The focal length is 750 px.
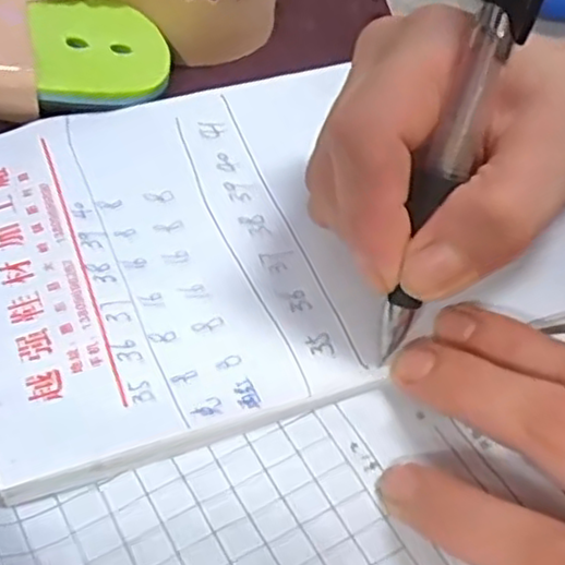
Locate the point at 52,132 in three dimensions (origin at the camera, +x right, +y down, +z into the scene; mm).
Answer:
(-79, -52, 255)

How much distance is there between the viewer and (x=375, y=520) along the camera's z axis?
7.70 inches

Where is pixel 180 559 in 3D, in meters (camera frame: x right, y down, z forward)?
(-0.025, 0.067, 0.183)

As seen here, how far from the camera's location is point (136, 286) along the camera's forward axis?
0.222 metres

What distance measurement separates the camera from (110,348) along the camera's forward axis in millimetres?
208

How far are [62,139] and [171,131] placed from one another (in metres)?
0.038

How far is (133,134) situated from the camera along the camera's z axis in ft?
0.857

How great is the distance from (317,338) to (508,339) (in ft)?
0.173

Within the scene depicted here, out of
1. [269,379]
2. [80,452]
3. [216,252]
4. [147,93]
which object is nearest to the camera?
[80,452]

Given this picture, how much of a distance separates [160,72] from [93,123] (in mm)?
33

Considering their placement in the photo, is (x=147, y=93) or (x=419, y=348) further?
(x=147, y=93)

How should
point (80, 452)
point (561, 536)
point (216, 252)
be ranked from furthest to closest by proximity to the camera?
point (216, 252) → point (80, 452) → point (561, 536)

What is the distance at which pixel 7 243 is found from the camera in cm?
22.6

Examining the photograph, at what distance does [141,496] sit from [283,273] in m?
0.079

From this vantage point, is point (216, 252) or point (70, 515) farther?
point (216, 252)

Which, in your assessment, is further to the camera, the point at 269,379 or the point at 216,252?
the point at 216,252

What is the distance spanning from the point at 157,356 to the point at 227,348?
0.065 feet

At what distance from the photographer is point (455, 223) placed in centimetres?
18.6

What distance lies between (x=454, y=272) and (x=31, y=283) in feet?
0.395

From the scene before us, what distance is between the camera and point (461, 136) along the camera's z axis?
19.6 centimetres

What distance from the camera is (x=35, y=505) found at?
0.187 metres

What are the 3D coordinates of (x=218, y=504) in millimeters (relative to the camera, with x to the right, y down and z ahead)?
(-16, 57, 193)

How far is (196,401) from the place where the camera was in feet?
0.663
